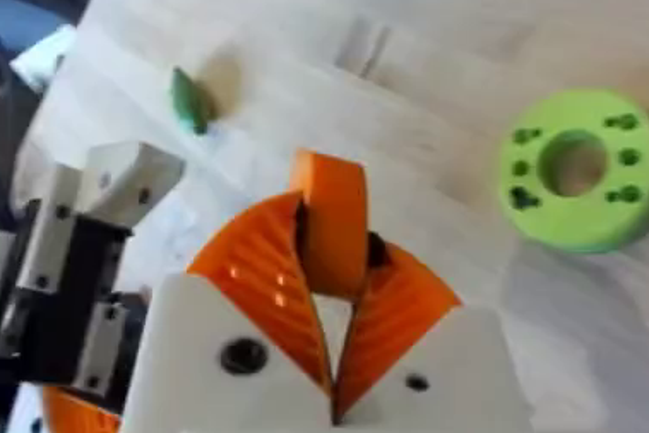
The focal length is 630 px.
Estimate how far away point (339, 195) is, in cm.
19.1
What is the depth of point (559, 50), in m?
0.377
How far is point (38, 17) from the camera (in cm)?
132.5
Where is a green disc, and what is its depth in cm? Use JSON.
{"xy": [593, 219], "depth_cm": 31.4}
